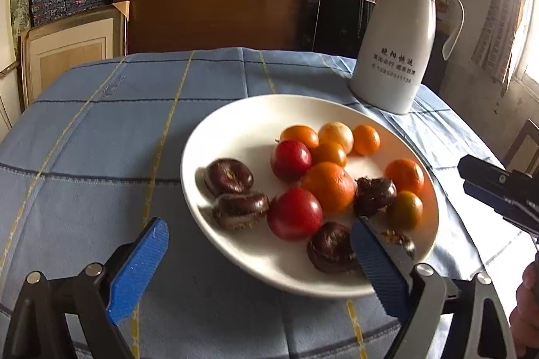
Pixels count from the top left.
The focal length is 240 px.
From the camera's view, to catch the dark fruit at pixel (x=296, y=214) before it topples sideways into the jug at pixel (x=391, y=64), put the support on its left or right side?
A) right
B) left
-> A) right
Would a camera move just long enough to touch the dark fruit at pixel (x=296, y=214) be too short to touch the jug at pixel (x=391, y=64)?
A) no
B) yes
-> B) yes
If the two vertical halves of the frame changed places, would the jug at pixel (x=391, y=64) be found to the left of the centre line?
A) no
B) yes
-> B) yes
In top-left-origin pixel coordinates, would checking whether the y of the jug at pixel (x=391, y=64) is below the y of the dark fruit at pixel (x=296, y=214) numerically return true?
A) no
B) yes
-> B) yes
